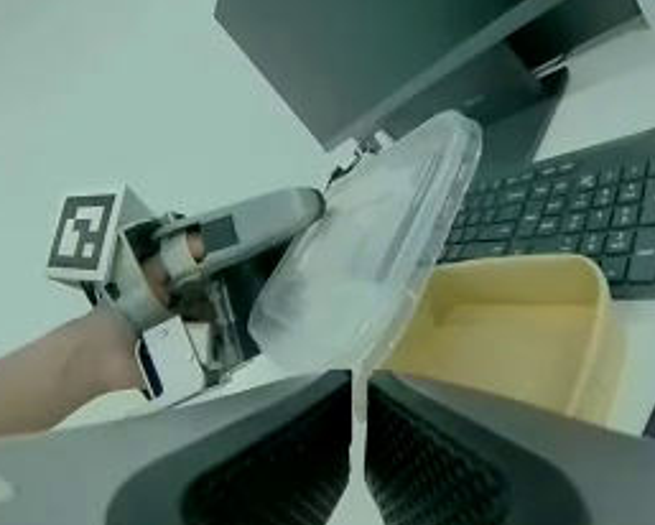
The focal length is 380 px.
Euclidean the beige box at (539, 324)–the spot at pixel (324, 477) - 0.18 metres
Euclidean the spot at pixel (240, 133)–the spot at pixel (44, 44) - 1.01 metres
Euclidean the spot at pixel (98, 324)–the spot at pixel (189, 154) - 1.55 metres
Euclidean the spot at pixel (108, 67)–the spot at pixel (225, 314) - 1.76 metres
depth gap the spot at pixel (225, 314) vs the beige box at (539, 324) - 0.05 metres
